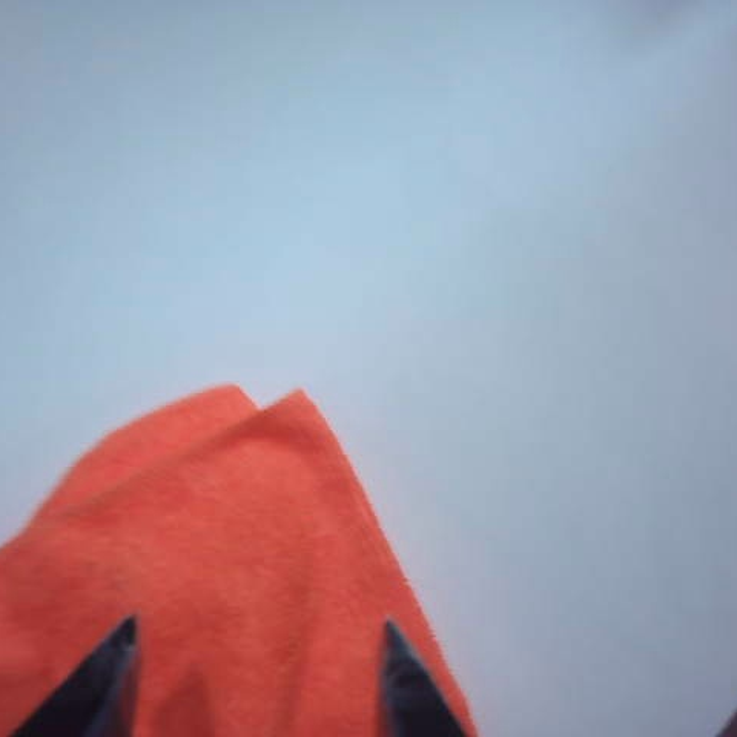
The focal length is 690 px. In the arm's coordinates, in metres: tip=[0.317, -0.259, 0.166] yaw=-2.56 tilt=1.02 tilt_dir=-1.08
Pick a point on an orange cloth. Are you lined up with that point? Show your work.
Orange cloth: at (208, 570)
Where the gripper would land, going straight down: (224, 703)
Gap right in the image ≈ -0.007 m
Gap up in the image ≈ 0.035 m
Image right, in the arm's axes = (cos(yaw), sin(yaw)) = (cos(-2.56), sin(-2.56)) = (-0.836, -0.549)
Image up, in the arm's axes = (-sin(yaw), cos(yaw)) = (0.549, -0.836)
Move = gap right · image right + gap up · image up = -0.007 · (-0.836, -0.549) + 0.035 · (0.549, -0.836) = (0.025, -0.025) m
Goal = tip + move = (0.317, -0.259) + (0.025, -0.025) = (0.342, -0.284) m
Distance to move = √(0.025² + (-0.025)²) = 0.035 m
Lined up (within 0.02 m)? 0.035 ≥ 0.02, so no
